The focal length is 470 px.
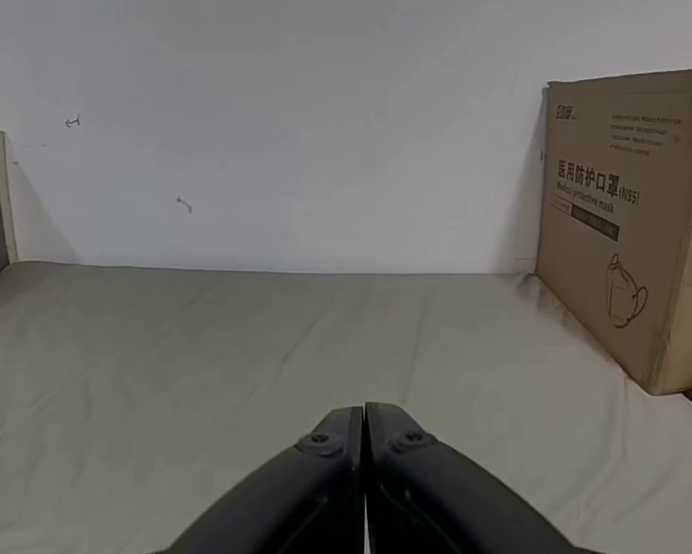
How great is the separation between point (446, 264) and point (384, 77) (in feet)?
1.617

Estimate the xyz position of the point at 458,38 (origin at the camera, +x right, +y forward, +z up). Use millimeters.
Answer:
(263, 996, 556)

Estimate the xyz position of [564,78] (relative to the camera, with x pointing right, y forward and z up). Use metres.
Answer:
(0.538, 1.010, 0.478)

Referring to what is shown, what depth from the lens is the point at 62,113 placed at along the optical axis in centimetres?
109.7

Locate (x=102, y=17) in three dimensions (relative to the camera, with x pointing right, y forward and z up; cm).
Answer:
(-65.0, 100.5, 64.8)

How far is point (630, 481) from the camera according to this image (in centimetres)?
46.4

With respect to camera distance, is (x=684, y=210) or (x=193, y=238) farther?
(x=193, y=238)

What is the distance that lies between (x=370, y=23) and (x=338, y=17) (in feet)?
0.259

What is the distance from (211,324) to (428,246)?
57.0 centimetres

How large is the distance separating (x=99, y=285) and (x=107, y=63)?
1.860ft

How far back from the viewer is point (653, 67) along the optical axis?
0.966m

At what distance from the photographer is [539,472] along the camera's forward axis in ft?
1.662

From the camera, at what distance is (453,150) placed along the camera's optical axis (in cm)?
109.3

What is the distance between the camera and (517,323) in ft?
2.942

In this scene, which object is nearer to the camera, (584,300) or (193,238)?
(584,300)

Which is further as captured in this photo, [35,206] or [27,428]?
[35,206]

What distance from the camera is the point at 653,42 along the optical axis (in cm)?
94.2

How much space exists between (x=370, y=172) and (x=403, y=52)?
0.984 ft

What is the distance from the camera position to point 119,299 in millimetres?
983

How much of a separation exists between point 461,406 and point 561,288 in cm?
51.6

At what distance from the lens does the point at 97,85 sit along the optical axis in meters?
1.070

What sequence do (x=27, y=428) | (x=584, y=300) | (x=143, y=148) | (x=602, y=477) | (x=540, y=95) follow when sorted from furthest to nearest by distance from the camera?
(x=143, y=148) → (x=540, y=95) → (x=584, y=300) → (x=27, y=428) → (x=602, y=477)

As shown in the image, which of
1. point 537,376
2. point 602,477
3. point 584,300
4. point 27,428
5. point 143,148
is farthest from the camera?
point 143,148
